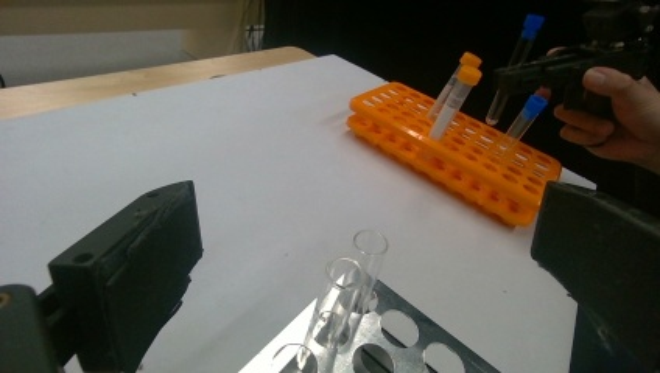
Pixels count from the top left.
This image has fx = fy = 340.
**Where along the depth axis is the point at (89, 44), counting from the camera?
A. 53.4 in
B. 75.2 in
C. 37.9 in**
B

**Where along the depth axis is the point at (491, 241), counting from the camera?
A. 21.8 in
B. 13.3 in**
B

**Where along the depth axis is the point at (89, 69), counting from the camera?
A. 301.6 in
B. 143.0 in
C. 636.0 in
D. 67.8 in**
D

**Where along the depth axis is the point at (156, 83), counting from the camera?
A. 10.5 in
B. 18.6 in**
B

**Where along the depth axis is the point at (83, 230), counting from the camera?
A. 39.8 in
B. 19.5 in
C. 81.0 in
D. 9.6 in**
D

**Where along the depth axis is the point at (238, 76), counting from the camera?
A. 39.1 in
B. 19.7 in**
B

